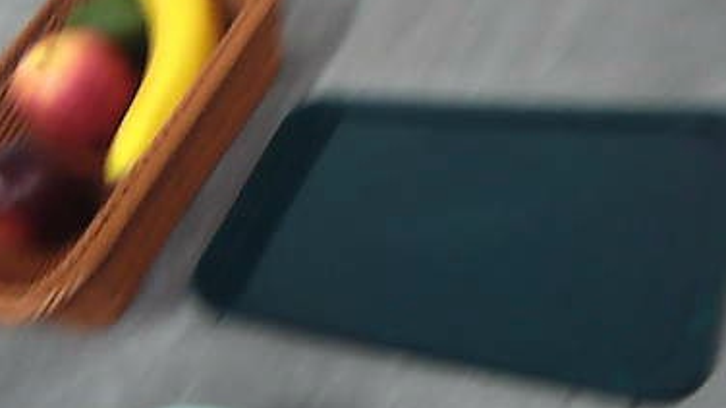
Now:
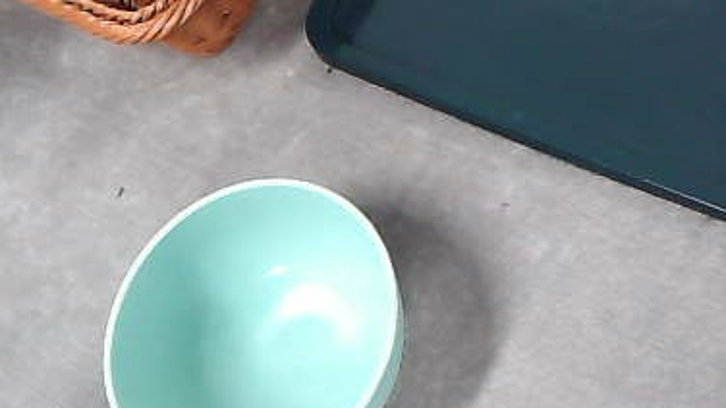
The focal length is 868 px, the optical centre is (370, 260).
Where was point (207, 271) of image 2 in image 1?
out of view
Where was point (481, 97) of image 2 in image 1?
[357, 322]
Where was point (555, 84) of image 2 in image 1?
[420, 301]
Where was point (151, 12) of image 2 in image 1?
[45, 288]
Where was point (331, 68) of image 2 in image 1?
[219, 318]
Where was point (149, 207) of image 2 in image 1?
out of view
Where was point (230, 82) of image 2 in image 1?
[126, 348]
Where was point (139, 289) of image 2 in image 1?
out of view
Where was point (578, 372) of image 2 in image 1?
out of view
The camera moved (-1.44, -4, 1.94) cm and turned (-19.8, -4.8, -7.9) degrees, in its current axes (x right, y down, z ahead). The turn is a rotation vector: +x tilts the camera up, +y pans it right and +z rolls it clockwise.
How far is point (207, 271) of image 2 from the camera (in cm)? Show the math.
Match in image 1: out of view, so can't triangulate
Estimated depth ≈ 36.0 cm
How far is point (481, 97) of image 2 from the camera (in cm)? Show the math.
Match in image 1: (357, 322)
Lens distortion: small
Corrected for the turn = (357, 322) rotated by (19.8, 4.8, 7.9) degrees = (444, 19)
Parallax in y = 19 - 97 = -78 px
Pixels from centre = 19 - 260 = -241 px
Depth = (focal length · move down - pixels from centre · move ahead) / parallax = (868 · (-4) - (-241) · 1.94) / (-78) = (-3472 - (-467.54)) / (-78) = -3004.46 / (-78) = 38.5 cm
